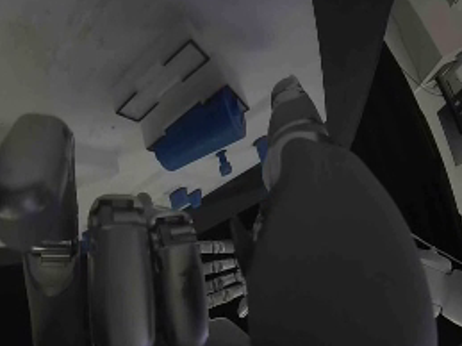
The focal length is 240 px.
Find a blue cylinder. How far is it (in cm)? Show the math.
Location: (218, 122)
Edge pixels: (161, 161), (242, 106)
Size in pixels = √((242 − 161)² + (161 − 106)²) = 98 px
Real size ≈ 5.9 cm
Distance = focal length × real size ÷ size in pixels = 240 × 5.9 ÷ 98 = 14.4 cm
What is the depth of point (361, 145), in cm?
116.5
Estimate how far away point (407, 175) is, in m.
1.031
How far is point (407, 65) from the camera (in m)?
1.056
